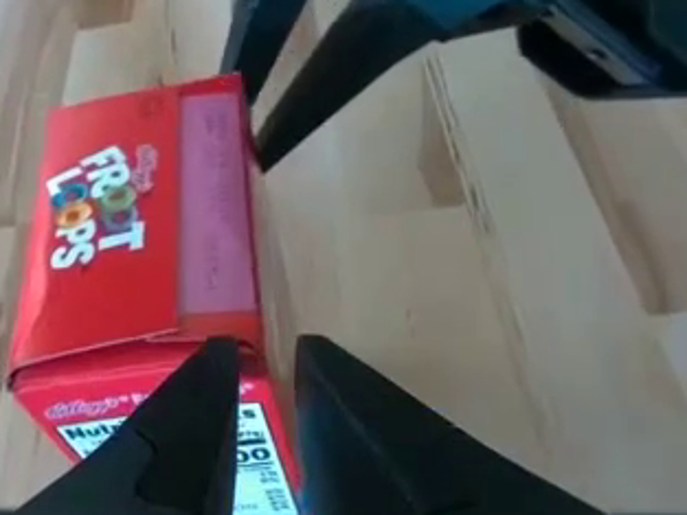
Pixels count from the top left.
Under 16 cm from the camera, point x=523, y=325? no
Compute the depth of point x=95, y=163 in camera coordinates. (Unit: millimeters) 133
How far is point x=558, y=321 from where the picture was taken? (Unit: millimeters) 247
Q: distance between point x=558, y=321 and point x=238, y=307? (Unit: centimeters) 16.2
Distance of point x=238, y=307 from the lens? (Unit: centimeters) 10.9
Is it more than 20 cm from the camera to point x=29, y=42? yes
